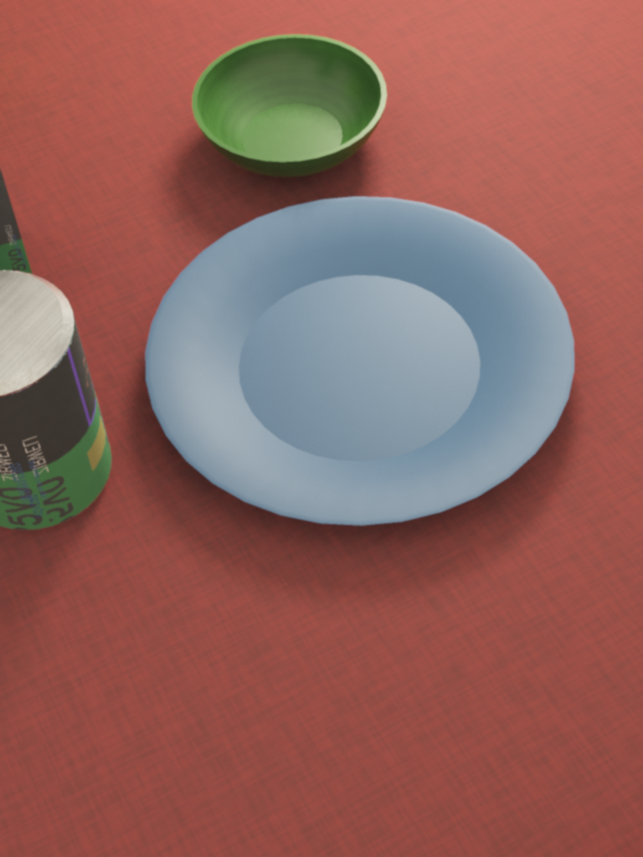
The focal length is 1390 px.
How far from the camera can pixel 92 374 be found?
72.9 centimetres

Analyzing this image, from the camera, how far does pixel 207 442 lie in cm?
68.1

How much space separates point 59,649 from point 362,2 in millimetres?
492

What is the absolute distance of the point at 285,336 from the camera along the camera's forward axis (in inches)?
28.89

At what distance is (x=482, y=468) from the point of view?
26.13 inches

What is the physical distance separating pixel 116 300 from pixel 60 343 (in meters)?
0.165

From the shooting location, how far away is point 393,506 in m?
0.651

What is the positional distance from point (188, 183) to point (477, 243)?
0.179 metres

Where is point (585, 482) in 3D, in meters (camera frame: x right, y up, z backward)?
(0.128, -0.026, -0.674)

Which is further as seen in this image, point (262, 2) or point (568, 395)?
point (262, 2)

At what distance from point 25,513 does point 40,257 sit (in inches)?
7.39

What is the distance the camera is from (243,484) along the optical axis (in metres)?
0.662

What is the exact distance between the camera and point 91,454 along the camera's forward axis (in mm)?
655

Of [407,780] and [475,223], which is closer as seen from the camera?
[407,780]

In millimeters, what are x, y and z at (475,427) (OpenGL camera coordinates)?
(76, 1, -687)

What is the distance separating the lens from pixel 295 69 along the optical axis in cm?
84.6

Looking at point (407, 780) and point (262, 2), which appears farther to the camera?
point (262, 2)
